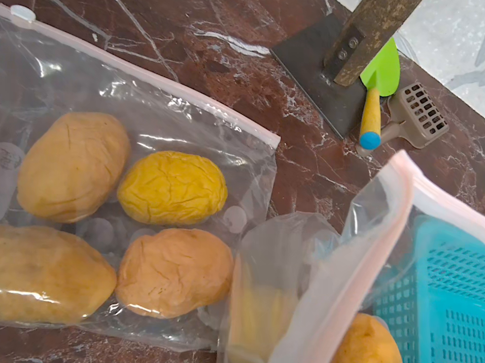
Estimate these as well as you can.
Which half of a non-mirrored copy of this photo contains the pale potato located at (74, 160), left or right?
Left.
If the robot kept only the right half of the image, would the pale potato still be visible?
No.
